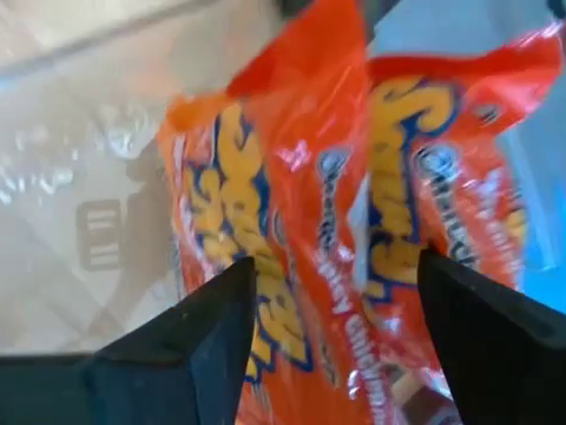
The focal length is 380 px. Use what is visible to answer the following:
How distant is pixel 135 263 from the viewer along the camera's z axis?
16.9 centimetres

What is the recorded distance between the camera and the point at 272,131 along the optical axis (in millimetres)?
92

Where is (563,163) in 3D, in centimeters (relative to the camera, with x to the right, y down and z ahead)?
(18.9, -3.3, 24.9)

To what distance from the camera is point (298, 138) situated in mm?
88

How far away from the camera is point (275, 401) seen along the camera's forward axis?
0.11 m

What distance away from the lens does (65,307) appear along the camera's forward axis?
0.16 meters

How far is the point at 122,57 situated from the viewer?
0.16 meters

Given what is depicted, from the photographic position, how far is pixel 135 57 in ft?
0.53

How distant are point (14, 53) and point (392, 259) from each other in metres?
0.16

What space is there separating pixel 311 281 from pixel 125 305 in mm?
109

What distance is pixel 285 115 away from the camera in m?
0.09

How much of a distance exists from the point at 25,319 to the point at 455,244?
16.7cm

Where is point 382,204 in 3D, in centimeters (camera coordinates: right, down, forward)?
(2.6, -0.2, 9.9)

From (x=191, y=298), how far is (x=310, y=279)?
30mm

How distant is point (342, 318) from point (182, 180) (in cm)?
6.3

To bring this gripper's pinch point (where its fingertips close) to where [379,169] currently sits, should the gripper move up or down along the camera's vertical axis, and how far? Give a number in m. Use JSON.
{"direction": "up", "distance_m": 0.030}

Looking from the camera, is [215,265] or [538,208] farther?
[538,208]

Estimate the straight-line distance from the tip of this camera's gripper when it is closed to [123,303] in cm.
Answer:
10.6

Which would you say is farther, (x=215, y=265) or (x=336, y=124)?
(x=215, y=265)

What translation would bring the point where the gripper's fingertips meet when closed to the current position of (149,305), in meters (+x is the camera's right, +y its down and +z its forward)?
(-0.074, 0.022, 0.063)

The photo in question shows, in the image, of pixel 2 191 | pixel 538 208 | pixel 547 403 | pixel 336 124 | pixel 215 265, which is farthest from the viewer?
pixel 538 208

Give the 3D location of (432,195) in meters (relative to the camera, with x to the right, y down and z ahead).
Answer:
(0.038, -0.004, 0.095)

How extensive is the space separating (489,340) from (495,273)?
0.03 m

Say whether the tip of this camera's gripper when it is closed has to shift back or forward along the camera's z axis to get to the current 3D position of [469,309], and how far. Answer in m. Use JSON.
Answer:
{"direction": "back", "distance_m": 0.030}

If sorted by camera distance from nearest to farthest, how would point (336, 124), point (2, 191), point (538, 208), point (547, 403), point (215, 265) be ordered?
point (547, 403), point (336, 124), point (215, 265), point (2, 191), point (538, 208)

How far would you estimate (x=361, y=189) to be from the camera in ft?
0.29
